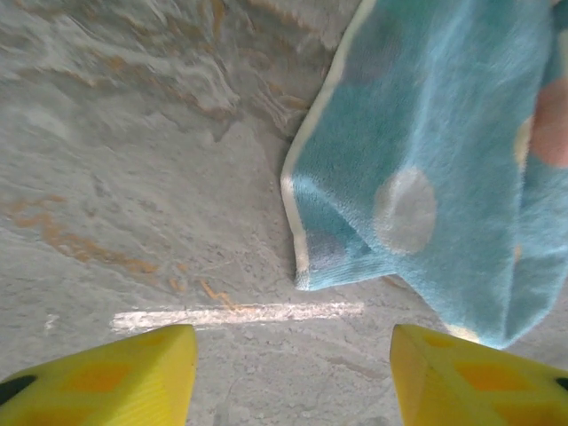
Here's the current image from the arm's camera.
Which is closer to the camera if you compare pixel (x=120, y=358) and pixel (x=240, y=73)?
Pixel (x=120, y=358)

Could you estimate how far pixel (x=217, y=185) is from the camera? Roughly is fine.
0.17 meters

Could you check which is nearer to the camera, pixel (x=465, y=385) or pixel (x=259, y=211)?
Pixel (x=465, y=385)

what depth is pixel (x=195, y=133) at
Roughly is fine.
0.16 meters

Give the 3D distance separating pixel (x=326, y=99) and pixel (x=259, y=211). Roughly is fine.
0.06 meters

distance camera pixel (x=326, y=99)
Roughly is fine.
0.17 meters

Judging from the image, how far is pixel (x=120, y=358) from pixel (x=465, y=385)? Roughly is fine.
0.07 meters

